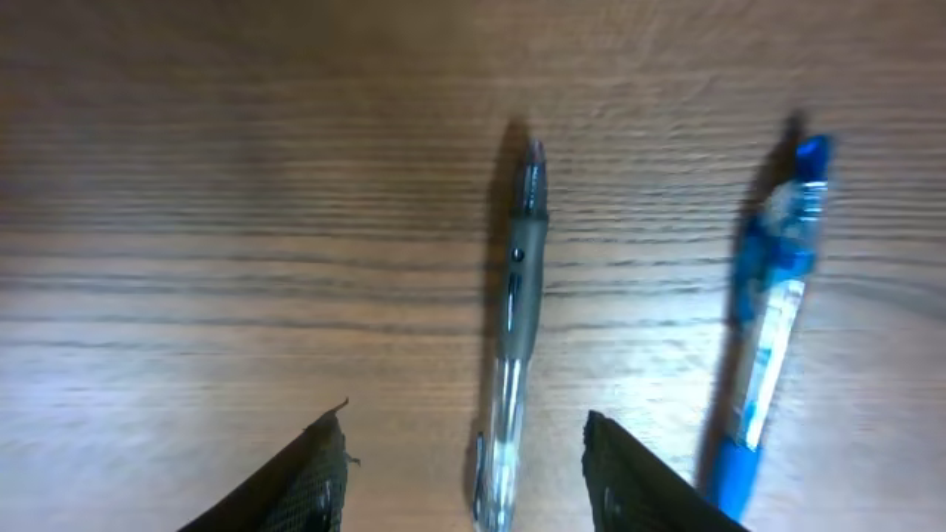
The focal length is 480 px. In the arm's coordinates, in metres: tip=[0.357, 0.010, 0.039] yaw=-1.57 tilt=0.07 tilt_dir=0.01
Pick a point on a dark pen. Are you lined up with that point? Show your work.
Dark pen: at (497, 451)
Spot straight below the gripper: (469, 324)
Gap right in the image ≈ 0.009 m
Gap up in the image ≈ -0.043 m
Image right, in the arm's axes = (cos(yaw), sin(yaw)) = (cos(-1.57), sin(-1.57)) = (0.001, -1.000)
Image up, in the arm's axes = (-sin(yaw), cos(yaw)) = (1.000, 0.001)
Move = gap right · image right + gap up · image up = 0.009 · (0.001, -1.000) + (-0.043) · (1.000, 0.001) = (-0.043, -0.009) m
Goal = tip + move = (0.357, 0.010) + (-0.043, -0.009) = (0.314, 0.001) m
Distance to move = √((-0.043)² + (-0.009)²) = 0.044 m
Lined up (within 0.02 m)? 0.044 ≥ 0.02, so no
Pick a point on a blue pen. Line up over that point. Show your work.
Blue pen: at (779, 237)
Spot straight below the gripper: (469, 324)
Gap right in the image ≈ 0.080 m
Gap up in the image ≈ 0.030 m
Image right, in the arm's axes = (cos(yaw), sin(yaw)) = (cos(-1.57), sin(-1.57)) = (0.001, -1.000)
Image up, in the arm's axes = (-sin(yaw), cos(yaw)) = (1.000, 0.001)
Move = gap right · image right + gap up · image up = 0.080 · (0.001, -1.000) + 0.030 · (1.000, 0.001) = (0.030, -0.080) m
Goal = tip + move = (0.357, 0.010) + (0.030, -0.080) = (0.387, -0.070) m
Distance to move = √(0.030² + (-0.080)²) = 0.085 m
Already lined up (within 0.02 m)? 0.085 ≥ 0.02, so no
